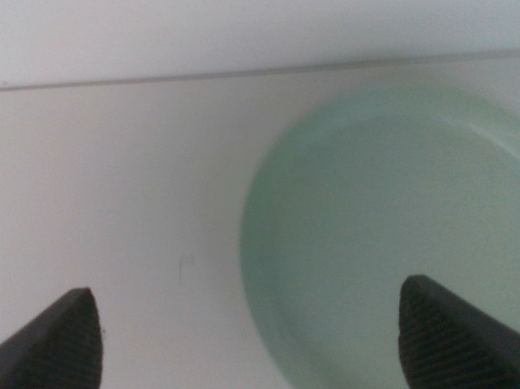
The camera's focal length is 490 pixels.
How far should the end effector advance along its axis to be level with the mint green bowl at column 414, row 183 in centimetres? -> Roughly 16.0 centimetres
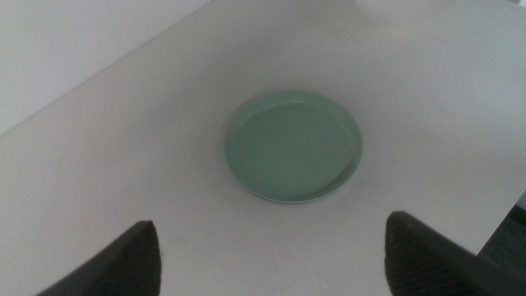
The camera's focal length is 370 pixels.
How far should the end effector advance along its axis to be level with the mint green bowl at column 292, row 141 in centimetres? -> Roughly 40.4 centimetres
